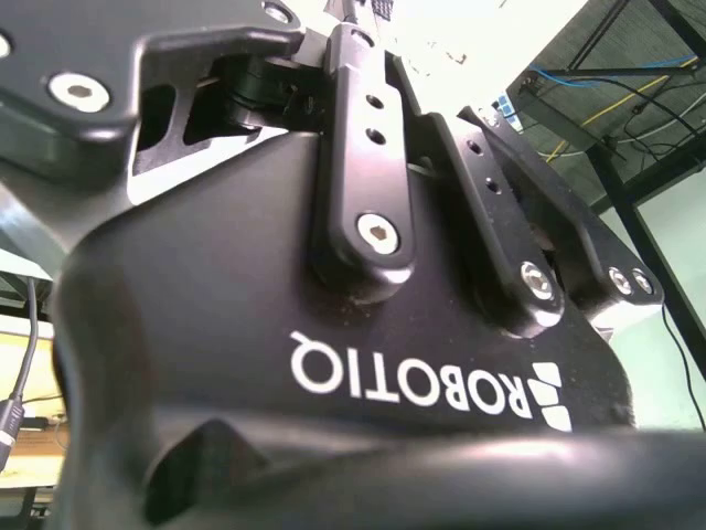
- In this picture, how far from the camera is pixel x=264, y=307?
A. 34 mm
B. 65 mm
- B
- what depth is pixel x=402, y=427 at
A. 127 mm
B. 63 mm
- B
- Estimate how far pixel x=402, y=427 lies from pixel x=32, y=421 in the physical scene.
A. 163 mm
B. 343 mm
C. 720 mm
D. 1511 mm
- D
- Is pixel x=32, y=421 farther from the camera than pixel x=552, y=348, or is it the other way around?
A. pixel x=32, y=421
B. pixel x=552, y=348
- A
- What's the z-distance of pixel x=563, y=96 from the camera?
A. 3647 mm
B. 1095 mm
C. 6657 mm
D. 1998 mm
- B
